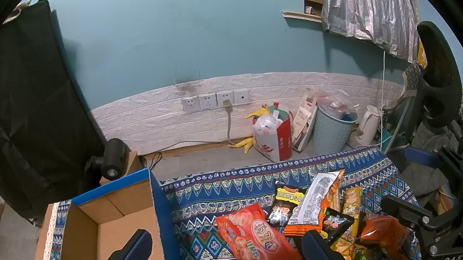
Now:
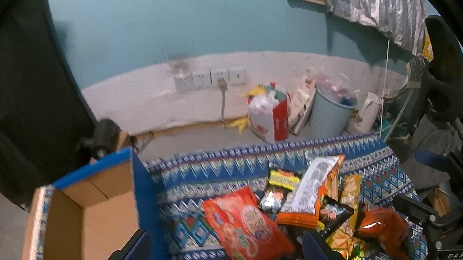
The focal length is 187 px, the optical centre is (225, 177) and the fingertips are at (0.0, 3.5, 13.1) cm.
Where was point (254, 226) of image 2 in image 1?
[263, 238]
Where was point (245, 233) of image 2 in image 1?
[255, 244]
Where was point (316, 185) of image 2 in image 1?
[319, 199]
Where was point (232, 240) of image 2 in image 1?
[244, 251]
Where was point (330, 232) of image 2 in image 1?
[334, 241]
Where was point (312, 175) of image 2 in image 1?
[315, 190]
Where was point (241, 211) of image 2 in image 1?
[252, 226]
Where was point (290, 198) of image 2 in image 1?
[296, 211]
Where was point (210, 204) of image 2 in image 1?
[222, 220]
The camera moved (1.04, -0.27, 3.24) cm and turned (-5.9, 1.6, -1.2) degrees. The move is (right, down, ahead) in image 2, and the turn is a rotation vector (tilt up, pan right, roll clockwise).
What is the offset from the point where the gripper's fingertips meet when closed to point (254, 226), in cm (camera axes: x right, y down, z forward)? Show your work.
Same point in image 1: (263, 238)
Lens distortion: small
Without the rotation = (263, 238) rotated by (5.9, -1.6, 1.2) degrees = (256, 218)
Shift in y = 218 - 226 = -8 px, too small to triangulate
Depth by eye ≈ 30.4 cm
Right of the camera ≈ 4.8 cm
Down from the camera ≈ 8.3 cm
Offset = (right, down, depth) - fingertips = (4.8, 8.3, 30.4) - (0.0, 3.5, 13.1) = (4.8, 4.8, 17.3) cm
Is that point where the fingertips would close? no
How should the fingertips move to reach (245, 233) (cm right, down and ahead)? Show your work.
Same point in image 1: (255, 244)
Lens distortion: too large to triangulate
Depth by eye ≈ 30.1 cm
Right of the camera ≈ 3.3 cm
Down from the camera ≈ 9.3 cm
Offset = (right, down, depth) - fingertips = (3.3, 9.3, 30.1) - (0.0, 3.5, 13.1) = (3.3, 5.8, 17.0) cm
Is that point where the fingertips would close? no
